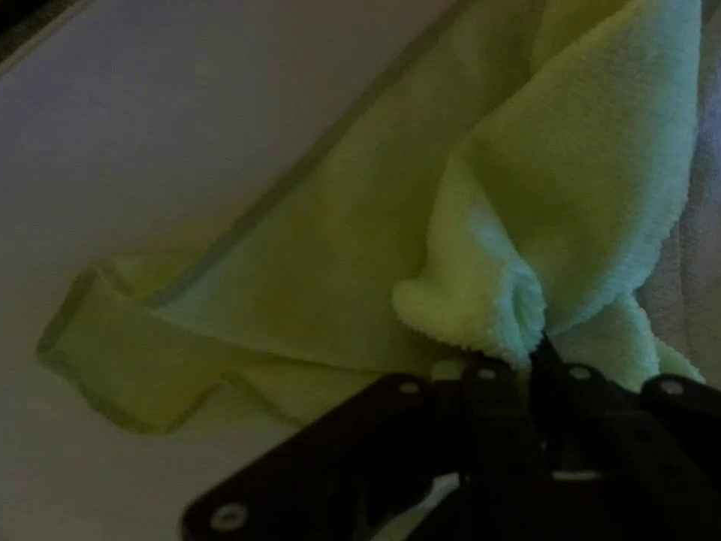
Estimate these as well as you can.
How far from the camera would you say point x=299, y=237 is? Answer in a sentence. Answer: It's roughly 18.7 centimetres from the lens.
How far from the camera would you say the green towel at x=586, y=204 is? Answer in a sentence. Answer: It's roughly 14.0 centimetres from the lens.
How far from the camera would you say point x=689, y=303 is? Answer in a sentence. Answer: It's roughly 19.0 centimetres from the lens.
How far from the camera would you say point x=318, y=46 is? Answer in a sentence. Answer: It's roughly 17.0 centimetres from the lens.
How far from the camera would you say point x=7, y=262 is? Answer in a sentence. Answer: It's roughly 19.0 centimetres from the lens.
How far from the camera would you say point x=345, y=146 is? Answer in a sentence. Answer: It's roughly 17.7 centimetres from the lens.
